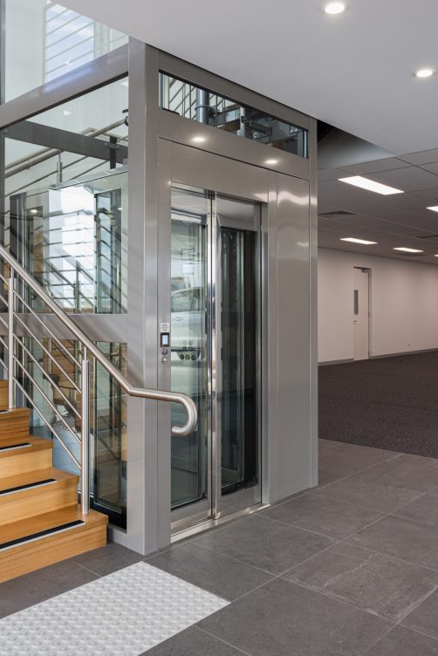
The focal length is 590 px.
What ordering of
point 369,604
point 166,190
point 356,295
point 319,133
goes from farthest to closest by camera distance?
point 356,295 > point 319,133 > point 166,190 > point 369,604

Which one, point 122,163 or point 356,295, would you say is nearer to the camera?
point 122,163

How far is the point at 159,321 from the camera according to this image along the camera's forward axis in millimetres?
3452

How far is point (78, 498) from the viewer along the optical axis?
3.84m

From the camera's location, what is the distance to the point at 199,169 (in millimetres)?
3697

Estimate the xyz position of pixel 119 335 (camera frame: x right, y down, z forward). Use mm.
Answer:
(-596, 43, 3545)

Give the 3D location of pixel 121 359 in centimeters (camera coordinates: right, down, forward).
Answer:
(-60, 19, 363)

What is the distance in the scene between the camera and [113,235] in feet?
11.8

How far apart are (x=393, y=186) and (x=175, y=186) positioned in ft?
14.3

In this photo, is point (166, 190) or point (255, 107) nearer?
point (166, 190)

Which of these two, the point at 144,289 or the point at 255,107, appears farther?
the point at 255,107

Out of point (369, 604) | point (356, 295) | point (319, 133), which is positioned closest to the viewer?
point (369, 604)

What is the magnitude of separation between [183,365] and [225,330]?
460 mm

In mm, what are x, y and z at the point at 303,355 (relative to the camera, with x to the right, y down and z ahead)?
(657, 211, 4702)

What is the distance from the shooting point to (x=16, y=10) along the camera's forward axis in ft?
14.9

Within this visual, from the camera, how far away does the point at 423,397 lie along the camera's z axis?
379 inches

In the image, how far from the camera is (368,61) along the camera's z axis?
3568mm

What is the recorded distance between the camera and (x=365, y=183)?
22.8 feet

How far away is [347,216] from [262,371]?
5656mm

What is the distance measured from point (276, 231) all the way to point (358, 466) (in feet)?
7.80

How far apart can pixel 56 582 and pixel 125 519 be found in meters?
0.68

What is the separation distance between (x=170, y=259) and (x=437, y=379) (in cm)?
954

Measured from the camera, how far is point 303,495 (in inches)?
181
